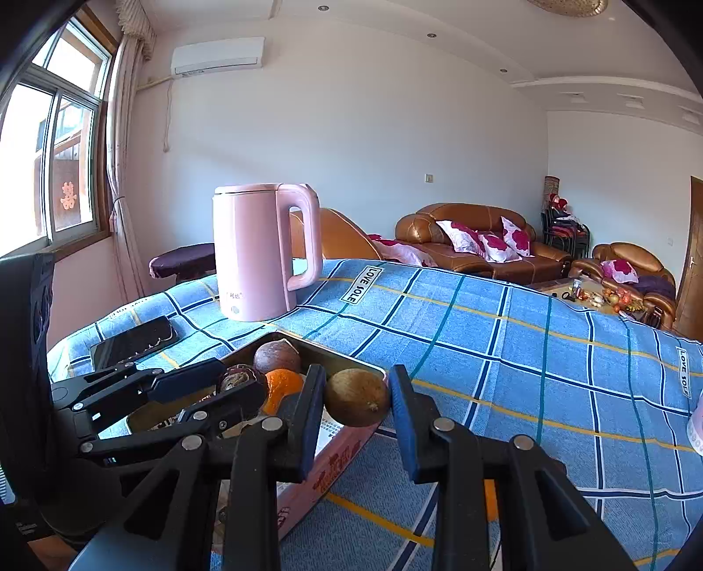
Prompt: Check: the point at (x=173, y=199) nearer than 0.9 m to camera? Return a boolean.
Response: False

Prompt: Check: the point at (x=390, y=434) nearer than 0.29 m to camera? Return a boolean.
Response: True

Prompt: Check: the brown kiwi at (x=357, y=398) nearer than 0.24 m to camera? Return a boolean.
Response: True

Prompt: Check: the point at (x=407, y=97) nearer than 1 m to camera? Return a boolean.
Response: False

